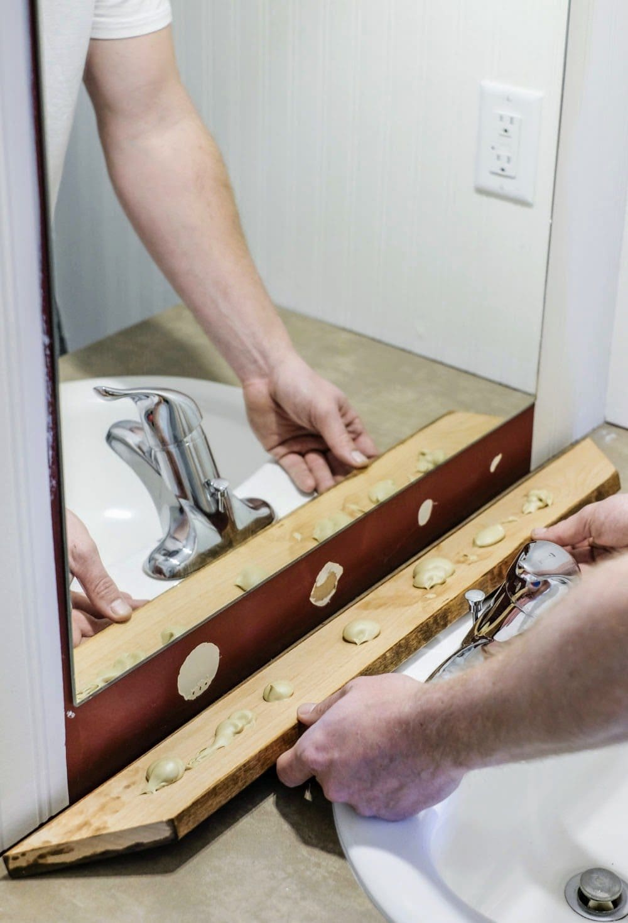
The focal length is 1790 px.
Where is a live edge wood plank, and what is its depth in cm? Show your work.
Location: (308, 676)
Endpoints: (13, 874), (608, 464)
Size in the image = √((608 − 13)² + (874 − 464)²) = 723 px
Real size ≈ 62.0 cm
Depth = focal length × real size / size in the image = 1790 × 62.0 / 723 = 153.5 cm
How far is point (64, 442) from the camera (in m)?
1.35
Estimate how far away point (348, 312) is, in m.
1.68
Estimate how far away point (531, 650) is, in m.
1.34
